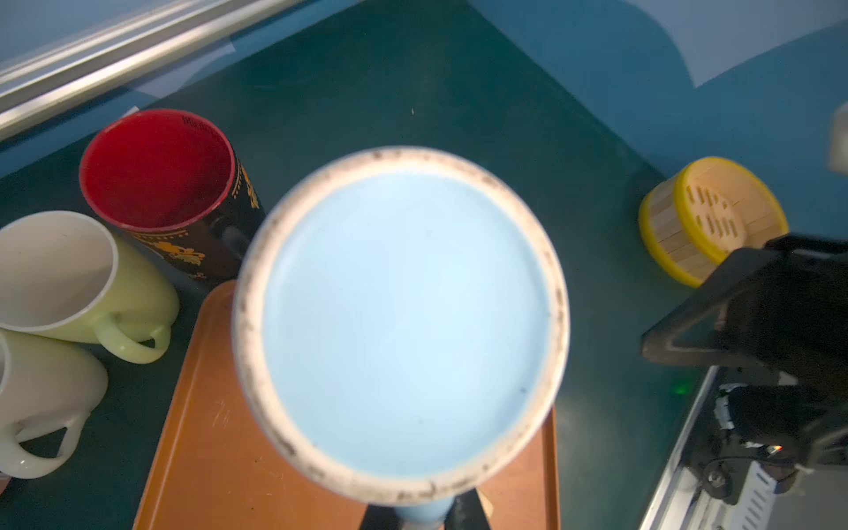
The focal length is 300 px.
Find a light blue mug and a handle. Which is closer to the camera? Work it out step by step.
Light blue mug: pixel (402, 328), depth ≈ 5.3 cm
Handle: pixel (137, 354), depth ≈ 20.8 cm
Comparison: 5.3 < 20.8
Closer: light blue mug
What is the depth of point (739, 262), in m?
0.164
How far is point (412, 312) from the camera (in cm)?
5.4
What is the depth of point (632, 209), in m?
0.456
